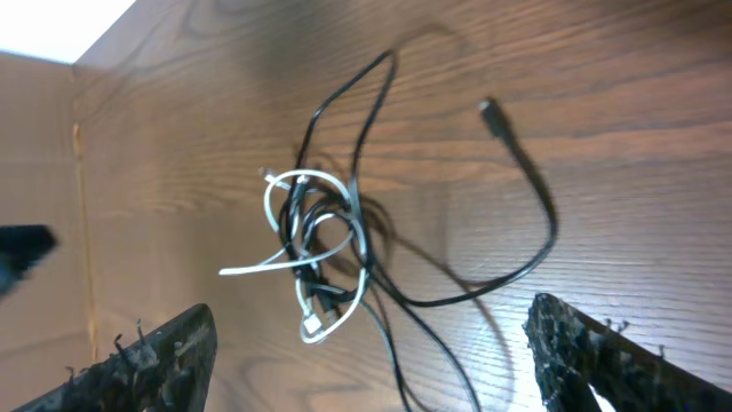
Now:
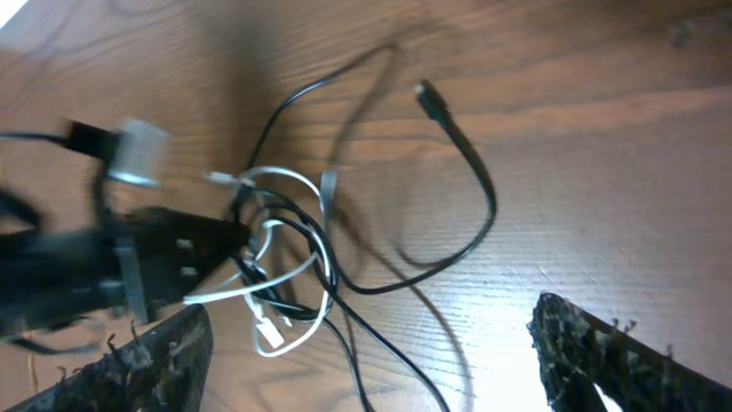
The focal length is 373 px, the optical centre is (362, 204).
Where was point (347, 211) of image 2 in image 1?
[403, 229]
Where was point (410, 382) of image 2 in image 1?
[462, 406]
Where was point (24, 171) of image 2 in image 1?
[99, 177]
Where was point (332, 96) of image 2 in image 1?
[392, 116]
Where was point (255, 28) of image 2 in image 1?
[318, 49]
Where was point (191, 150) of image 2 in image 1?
[251, 164]
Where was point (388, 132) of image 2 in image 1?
[448, 152]
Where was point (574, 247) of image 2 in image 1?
[650, 280]
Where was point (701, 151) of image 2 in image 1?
out of view
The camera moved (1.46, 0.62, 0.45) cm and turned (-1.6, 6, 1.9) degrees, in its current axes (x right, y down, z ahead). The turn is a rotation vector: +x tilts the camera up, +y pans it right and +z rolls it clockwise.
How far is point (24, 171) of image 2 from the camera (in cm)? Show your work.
Match in image 1: (99, 177)
Lens distortion: small
Corrected for the turn = (99, 177) rotated by (1.6, -6, -1.9) degrees = (34, 174)
Disparity in x = 34 - 24 = 10 px
Pixels from centre = 34 - 362 = -328 px
Depth = (focal length * move right - pixels from centre * move ahead) / disparity = (373 * 1.46 - (-328) * 0.45) / 10 = (544.58 - (-147.6)) / 10 = 692.18 / 10 = 69.2 cm
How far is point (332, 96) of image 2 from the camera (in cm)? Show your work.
Match in image 1: (392, 116)
Lens distortion: small
Corrected for the turn = (392, 116) rotated by (1.6, -6, -1.9) degrees = (350, 105)
Disparity in x = 350 - 332 = 18 px
Pixels from centre = 350 - 362 = -12 px
Depth = (focal length * move right - pixels from centre * move ahead) / disparity = (373 * 1.46 - (-12) * 0.45) / 18 = (544.58 - (-5.4)) / 18 = 549.98 / 18 = 30.6 cm
